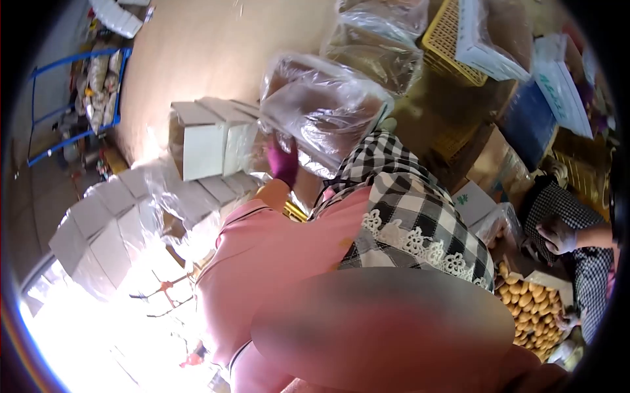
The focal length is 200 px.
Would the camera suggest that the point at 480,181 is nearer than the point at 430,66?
Yes

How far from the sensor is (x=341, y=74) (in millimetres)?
512

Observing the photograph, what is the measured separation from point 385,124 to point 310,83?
0.65 m

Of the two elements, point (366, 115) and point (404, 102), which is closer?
point (366, 115)

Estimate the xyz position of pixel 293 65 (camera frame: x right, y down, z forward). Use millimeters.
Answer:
(-74, -431, 560)

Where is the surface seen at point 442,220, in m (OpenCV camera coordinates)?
(0.140, 0.027, 0.191)

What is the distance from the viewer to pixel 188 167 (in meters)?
0.70

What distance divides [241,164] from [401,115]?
94.5 centimetres

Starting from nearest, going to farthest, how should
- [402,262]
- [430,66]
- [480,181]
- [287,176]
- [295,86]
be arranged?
[402,262]
[287,176]
[295,86]
[480,181]
[430,66]

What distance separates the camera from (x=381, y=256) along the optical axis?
16.2 cm

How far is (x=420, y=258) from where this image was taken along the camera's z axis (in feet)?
0.54

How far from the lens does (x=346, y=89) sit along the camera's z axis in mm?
514

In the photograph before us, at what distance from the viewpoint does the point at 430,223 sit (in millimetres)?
186

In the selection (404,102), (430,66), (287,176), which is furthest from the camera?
(404,102)

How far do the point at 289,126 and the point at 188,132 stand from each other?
384mm

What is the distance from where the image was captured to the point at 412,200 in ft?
0.68

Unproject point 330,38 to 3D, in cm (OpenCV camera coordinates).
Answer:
(6.5, -71.8, 71.4)

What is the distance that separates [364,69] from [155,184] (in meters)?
0.98

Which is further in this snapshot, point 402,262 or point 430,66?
point 430,66

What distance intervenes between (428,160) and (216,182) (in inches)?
41.87

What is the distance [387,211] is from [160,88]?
1.98 m

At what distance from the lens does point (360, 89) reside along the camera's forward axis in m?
0.49

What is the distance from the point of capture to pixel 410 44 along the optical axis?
0.65 metres
